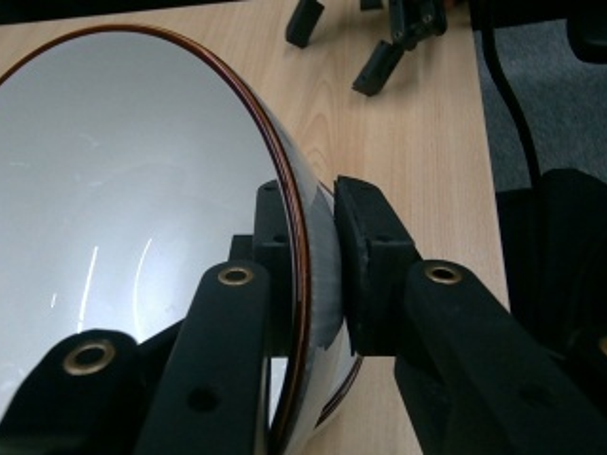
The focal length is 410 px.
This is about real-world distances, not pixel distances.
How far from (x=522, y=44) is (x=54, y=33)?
3.905 ft

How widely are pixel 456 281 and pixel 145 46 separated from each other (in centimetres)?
10.9

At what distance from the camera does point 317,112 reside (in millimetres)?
322

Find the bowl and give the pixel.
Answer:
(97,218)

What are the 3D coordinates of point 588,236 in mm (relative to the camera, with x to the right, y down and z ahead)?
(213, 6, 312)

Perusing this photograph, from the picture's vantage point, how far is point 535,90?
1081mm

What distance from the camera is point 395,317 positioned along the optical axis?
0.085 meters

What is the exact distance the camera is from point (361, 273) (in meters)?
0.084

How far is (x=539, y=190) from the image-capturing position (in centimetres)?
35.8

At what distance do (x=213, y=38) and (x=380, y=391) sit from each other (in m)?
0.353

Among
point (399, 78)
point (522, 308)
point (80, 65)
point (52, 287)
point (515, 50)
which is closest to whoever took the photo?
point (80, 65)

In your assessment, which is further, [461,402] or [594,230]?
[594,230]

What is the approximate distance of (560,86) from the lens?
42.36 inches

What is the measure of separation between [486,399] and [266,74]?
34.7 centimetres

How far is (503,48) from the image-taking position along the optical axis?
118.2 cm

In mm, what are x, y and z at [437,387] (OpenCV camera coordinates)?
(22, 26, 68)

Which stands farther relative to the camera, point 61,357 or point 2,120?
point 2,120

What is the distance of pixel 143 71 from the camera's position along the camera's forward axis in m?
0.134
